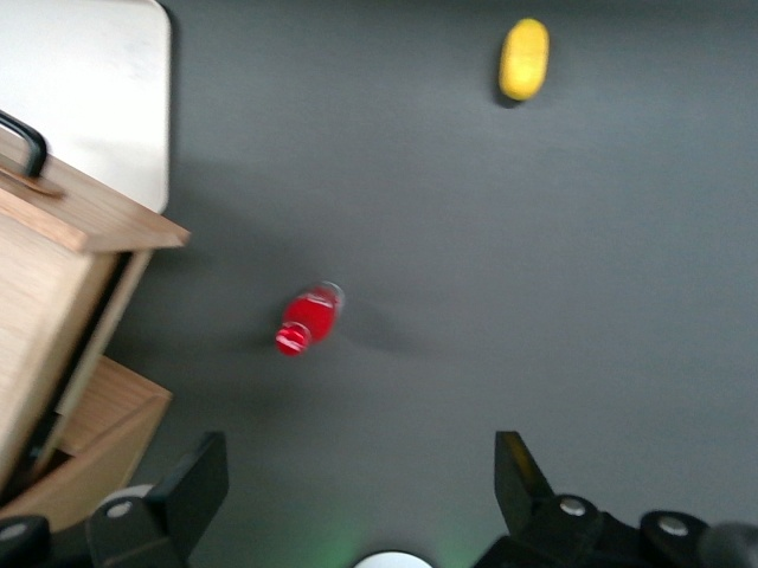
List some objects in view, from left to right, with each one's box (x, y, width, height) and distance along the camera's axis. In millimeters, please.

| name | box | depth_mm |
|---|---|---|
| white board | [0, 0, 171, 212] | 564 |
| red bottle | [276, 282, 69, 74] | 483 |

